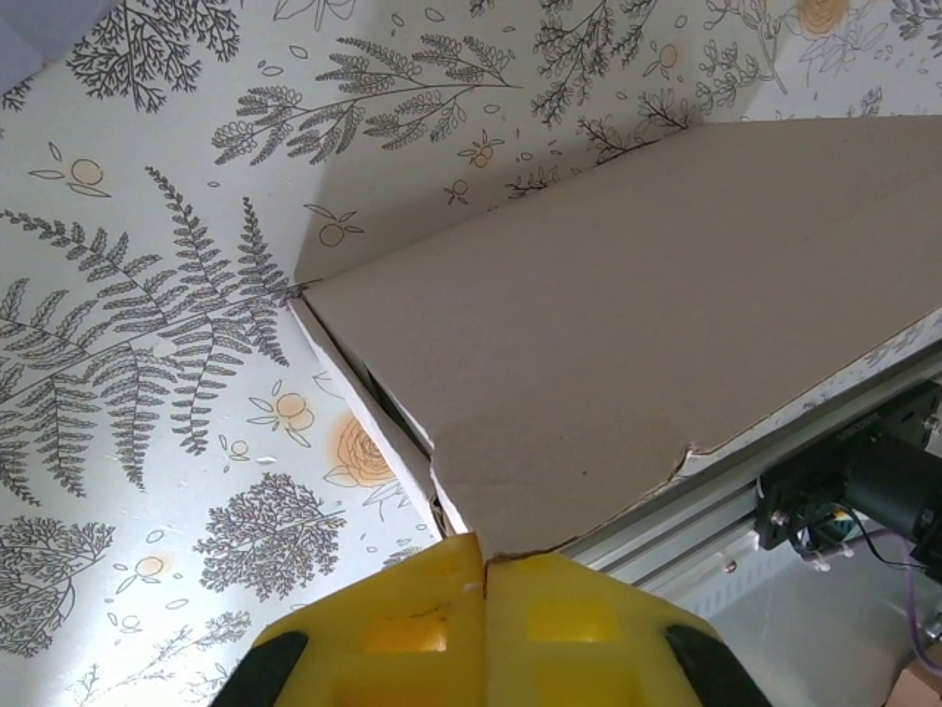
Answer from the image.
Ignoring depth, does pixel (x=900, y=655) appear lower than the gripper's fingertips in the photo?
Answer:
Yes.
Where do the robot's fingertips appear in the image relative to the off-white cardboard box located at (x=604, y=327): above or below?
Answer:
The robot's fingertips appear below the off-white cardboard box located at (x=604, y=327) in the image.
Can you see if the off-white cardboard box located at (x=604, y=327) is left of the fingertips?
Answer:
No
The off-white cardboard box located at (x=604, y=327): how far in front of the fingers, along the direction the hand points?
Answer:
Estimated 5.0 cm.
